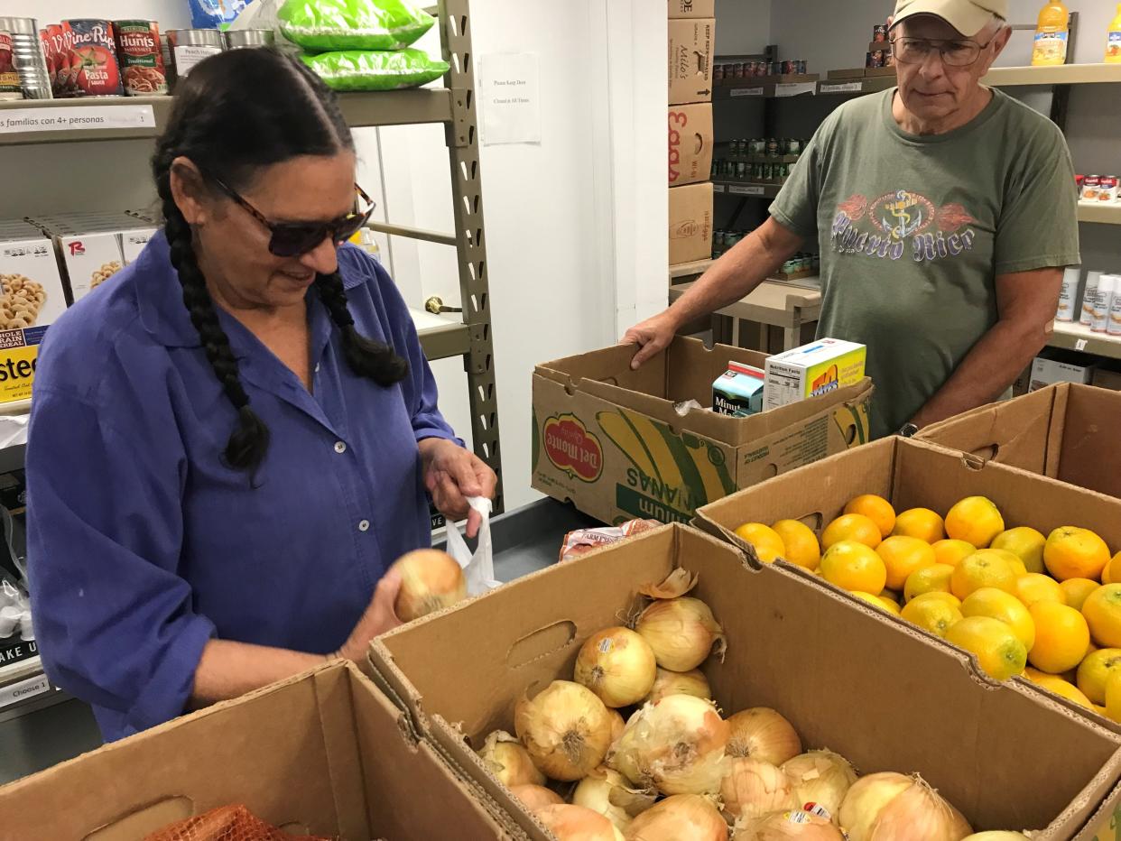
Operator: Longest visible extent of the large cardboard box at (661, 444) (feet)?
Robot: 1.5 ft
Operator: Estimate the actual length of the dark sunglasses. Give it in feet.
Robot: 0.5 ft
Operator: What's the camera depth reading for the large cardboard box at (661, 444) (feet)?
Robot: 5.0 ft
